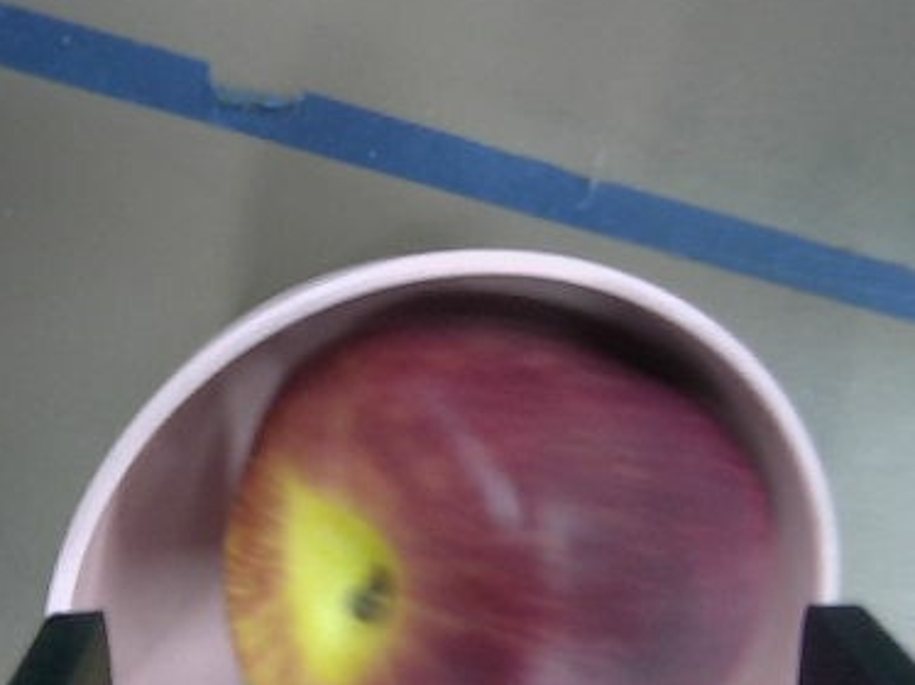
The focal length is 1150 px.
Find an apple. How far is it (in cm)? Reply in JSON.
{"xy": [497, 544], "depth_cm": 17.4}
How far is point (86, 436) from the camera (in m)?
0.206
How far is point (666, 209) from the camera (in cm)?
21.2
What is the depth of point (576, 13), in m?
0.199
